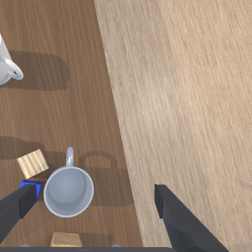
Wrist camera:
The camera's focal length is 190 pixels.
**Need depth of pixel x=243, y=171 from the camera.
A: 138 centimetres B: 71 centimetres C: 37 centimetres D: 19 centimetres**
A

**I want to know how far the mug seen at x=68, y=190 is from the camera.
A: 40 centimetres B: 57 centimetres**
A

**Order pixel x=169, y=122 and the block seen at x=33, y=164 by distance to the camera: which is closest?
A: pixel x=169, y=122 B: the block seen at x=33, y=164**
B

